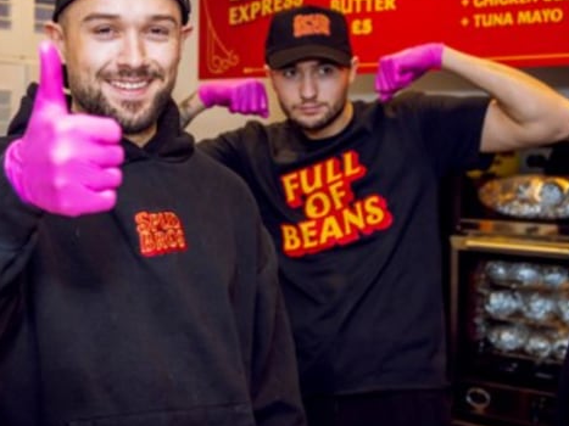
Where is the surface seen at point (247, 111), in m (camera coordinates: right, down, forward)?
(-0.12, -0.33, 3.29)

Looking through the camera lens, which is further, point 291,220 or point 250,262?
point 291,220

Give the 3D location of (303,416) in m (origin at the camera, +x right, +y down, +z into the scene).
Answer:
(0.04, 0.38, 1.94)

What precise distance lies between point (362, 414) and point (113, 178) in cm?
151

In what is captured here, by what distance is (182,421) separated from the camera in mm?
1623

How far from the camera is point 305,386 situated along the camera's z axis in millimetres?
2660

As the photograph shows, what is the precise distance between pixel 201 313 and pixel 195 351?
63 millimetres

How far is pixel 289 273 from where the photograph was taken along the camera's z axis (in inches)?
107

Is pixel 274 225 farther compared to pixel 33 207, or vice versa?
pixel 274 225

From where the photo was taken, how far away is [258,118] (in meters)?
4.48

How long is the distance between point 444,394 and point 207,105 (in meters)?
1.27

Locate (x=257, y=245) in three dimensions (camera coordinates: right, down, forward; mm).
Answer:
(-49, 59, 1886)

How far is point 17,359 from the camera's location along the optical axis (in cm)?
154

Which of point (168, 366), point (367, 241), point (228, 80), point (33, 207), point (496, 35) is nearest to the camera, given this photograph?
point (33, 207)

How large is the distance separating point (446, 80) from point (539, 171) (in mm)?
502

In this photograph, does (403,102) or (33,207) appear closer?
(33,207)

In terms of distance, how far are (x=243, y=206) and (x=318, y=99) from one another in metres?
0.96

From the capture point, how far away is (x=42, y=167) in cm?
124

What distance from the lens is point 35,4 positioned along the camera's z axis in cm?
446

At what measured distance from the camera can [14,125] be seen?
164cm

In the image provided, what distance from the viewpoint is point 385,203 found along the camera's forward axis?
107 inches

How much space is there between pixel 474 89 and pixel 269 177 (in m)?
1.29

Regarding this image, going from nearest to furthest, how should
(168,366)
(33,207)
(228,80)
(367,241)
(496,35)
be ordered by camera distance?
1. (33,207)
2. (168,366)
3. (367,241)
4. (496,35)
5. (228,80)
